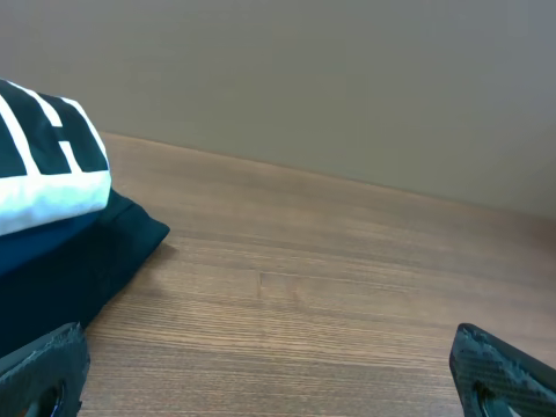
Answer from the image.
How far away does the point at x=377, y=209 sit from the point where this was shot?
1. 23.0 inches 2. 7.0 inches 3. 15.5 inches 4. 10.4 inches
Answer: 1. 23.0 inches
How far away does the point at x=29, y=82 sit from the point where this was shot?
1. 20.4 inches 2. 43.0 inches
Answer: 1. 20.4 inches
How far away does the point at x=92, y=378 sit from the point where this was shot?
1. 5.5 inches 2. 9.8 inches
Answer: 2. 9.8 inches
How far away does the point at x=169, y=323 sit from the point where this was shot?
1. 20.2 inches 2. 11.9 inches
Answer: 2. 11.9 inches
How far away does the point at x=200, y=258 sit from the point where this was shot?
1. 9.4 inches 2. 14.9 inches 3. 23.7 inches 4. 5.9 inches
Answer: 2. 14.9 inches
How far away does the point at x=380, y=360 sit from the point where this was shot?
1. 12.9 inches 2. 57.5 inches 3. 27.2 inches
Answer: 1. 12.9 inches
